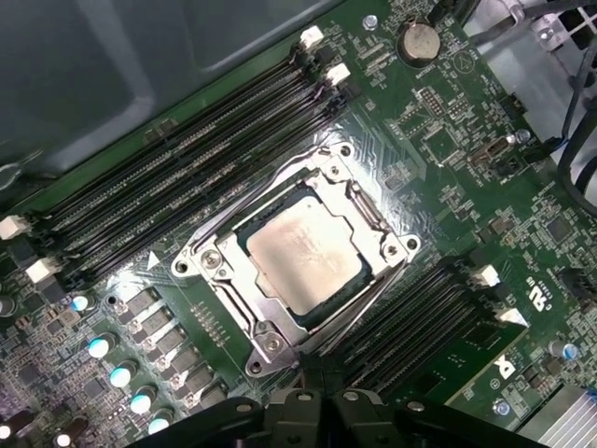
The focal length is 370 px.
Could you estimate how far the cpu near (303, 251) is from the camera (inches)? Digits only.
6.6

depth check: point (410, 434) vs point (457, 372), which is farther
point (457, 372)

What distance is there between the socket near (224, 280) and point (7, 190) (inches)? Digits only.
3.7

